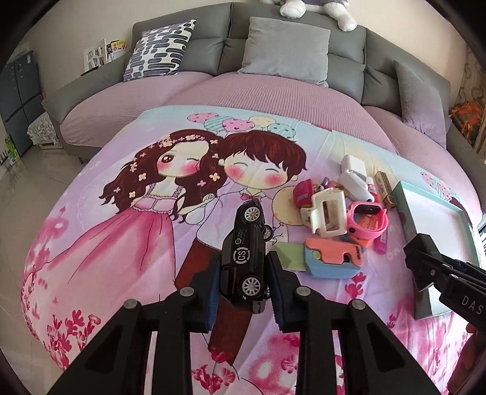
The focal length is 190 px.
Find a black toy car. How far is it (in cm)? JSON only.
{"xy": [248, 258], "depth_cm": 9.8}
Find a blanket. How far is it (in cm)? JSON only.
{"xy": [106, 243], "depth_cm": 17.6}
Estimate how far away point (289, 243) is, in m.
0.188
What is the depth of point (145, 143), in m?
0.291
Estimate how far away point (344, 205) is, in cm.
18.5
